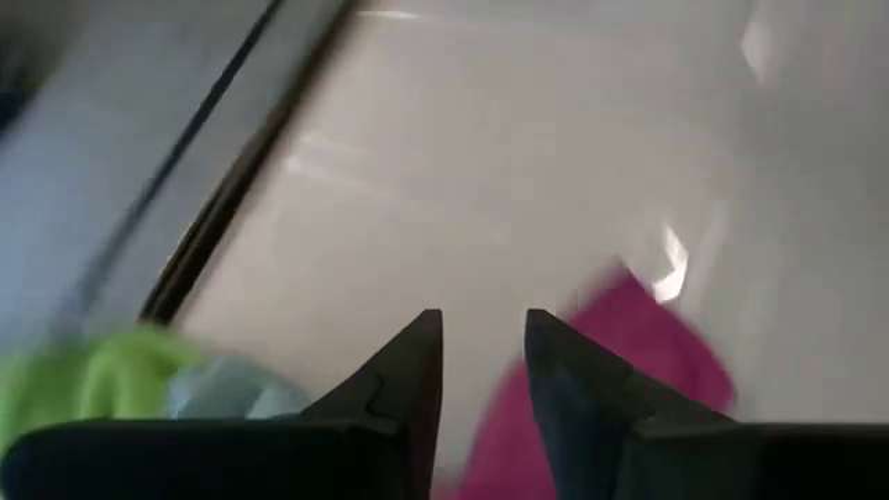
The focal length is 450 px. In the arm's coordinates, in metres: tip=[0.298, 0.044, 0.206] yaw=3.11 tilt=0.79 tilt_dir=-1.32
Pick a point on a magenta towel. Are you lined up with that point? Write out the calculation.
Magenta towel: pixel (621, 318)
Spot straight below the gripper: (551, 405)
Offset right in the picture: about 0.051 m
Offset up in the picture: about 0.055 m
Picture right, in the arm's axes = (cos(yaw), sin(yaw)) = (cos(3.11), sin(3.11)) = (-1.000, 0.032)
Picture up, in the arm's axes = (-sin(yaw), cos(yaw)) = (-0.032, -1.000)
Move = offset right * picture right + offset up * picture up = 0.051 * (-1.000, 0.032) + 0.055 * (-0.032, -1.000) = (-0.053, -0.053) m
Target = tip + move = (0.298, 0.044) + (-0.053, -0.053) = (0.245, -0.009) m
Distance to move = sqrt((-0.053)^2 + (-0.053)^2) = 0.075 m
Lined up (within 0.02 m)? 0.075 >= 0.02, so no
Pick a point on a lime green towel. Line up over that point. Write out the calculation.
Lime green towel: pixel (100, 379)
Spot straight below the gripper: (551, 405)
Offset right in the picture: about -0.284 m
Offset up in the picture: about 0.013 m
Picture right, in the arm's axes = (cos(yaw), sin(yaw)) = (cos(3.11), sin(3.11)) = (-1.000, 0.032)
Picture up, in the arm's axes = (-sin(yaw), cos(yaw)) = (-0.032, -1.000)
Move = offset right * picture right + offset up * picture up = -0.284 * (-1.000, 0.032) + 0.013 * (-0.032, -1.000) = (0.284, -0.022) m
Target = tip + move = (0.298, 0.044) + (0.284, -0.022) = (0.582, 0.022) m
Distance to move = sqrt(0.284^2 + (-0.022)^2) = 0.285 m
Lined up already (within 0.02 m)? 0.285 >= 0.02, so no
